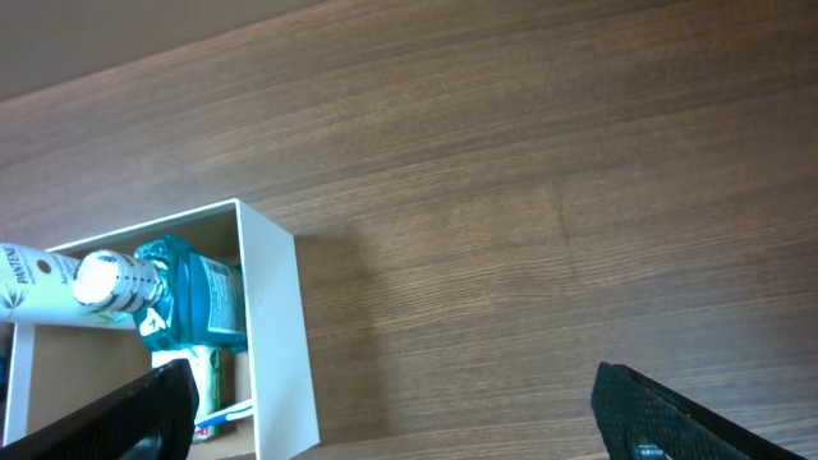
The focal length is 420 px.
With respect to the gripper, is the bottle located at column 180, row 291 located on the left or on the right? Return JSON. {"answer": "left"}
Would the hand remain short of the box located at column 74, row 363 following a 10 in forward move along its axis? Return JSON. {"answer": false}
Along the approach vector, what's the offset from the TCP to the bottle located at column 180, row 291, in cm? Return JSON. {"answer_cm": 14.9}
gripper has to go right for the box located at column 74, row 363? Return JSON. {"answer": false}
